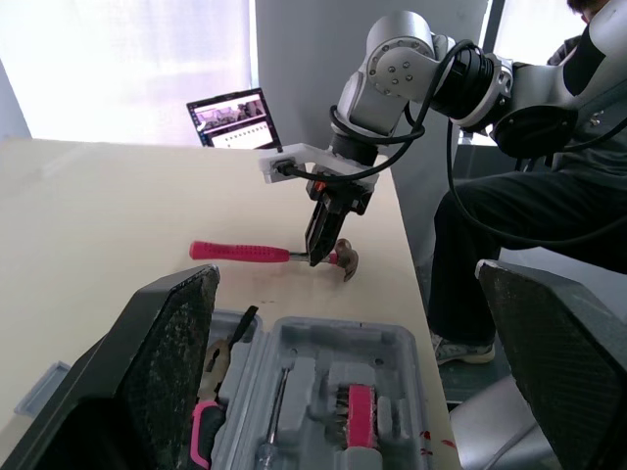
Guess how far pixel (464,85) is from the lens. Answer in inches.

approximately 12.7 inches

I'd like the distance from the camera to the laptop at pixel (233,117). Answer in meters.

approximately 1.075 meters

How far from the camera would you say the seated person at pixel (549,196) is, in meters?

approximately 0.967 meters

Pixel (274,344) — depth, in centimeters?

approximately 30.3 centimeters

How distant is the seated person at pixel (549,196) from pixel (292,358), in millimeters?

approximately 922 millimeters

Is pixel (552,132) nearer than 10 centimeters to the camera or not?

no

